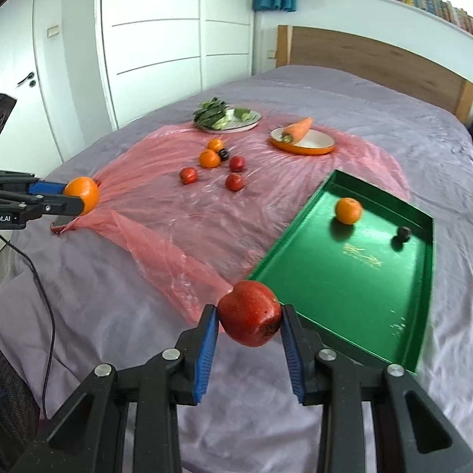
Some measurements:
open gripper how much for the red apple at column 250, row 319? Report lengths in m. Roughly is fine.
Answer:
Roughly 0.03 m
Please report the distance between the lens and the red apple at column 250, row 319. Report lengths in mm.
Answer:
Roughly 105 mm
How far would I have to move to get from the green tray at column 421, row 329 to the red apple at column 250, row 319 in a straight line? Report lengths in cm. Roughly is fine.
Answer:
Roughly 24 cm
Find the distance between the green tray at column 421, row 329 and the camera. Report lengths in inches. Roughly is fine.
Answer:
Roughly 8 in
